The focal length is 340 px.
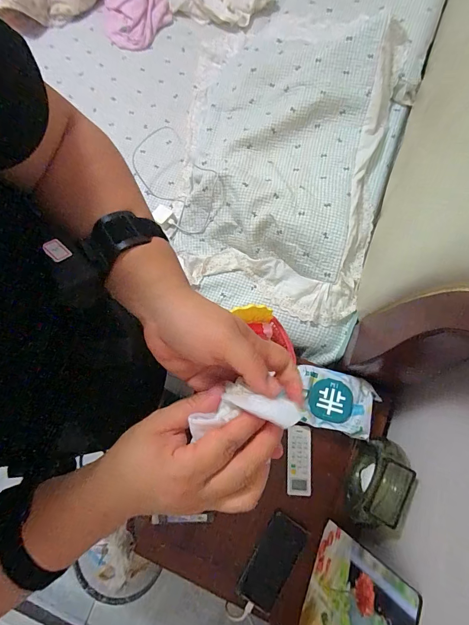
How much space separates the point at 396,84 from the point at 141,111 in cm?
74.2

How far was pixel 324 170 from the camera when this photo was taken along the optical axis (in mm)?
834

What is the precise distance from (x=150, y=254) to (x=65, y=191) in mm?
108

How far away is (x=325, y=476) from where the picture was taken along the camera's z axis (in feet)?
2.401

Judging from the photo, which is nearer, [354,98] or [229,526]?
[229,526]

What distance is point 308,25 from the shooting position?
954 mm

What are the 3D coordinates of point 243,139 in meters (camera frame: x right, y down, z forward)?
(0.025, -0.467, 0.908)

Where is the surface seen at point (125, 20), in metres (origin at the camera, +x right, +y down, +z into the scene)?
(-0.359, -0.961, 1.092)

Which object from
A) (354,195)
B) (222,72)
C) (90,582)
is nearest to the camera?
(354,195)

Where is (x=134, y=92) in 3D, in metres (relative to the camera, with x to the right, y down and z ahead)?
(-0.322, -0.712, 1.078)

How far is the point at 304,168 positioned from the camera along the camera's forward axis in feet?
2.795

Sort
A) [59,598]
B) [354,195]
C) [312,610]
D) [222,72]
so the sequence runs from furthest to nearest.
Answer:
[59,598] → [222,72] → [354,195] → [312,610]

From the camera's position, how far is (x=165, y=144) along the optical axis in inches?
39.32

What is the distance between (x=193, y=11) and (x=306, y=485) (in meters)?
1.448

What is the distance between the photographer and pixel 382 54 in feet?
2.755

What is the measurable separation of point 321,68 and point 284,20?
0.317m

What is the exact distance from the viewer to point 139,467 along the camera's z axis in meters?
0.238

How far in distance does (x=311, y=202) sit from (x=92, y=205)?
0.580m

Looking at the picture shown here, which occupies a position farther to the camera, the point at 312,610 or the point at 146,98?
the point at 146,98

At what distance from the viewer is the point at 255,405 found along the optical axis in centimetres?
24.0

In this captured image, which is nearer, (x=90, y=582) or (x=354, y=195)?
(x=354, y=195)

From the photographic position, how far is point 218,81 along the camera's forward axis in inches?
39.90

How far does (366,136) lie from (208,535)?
39.62 inches
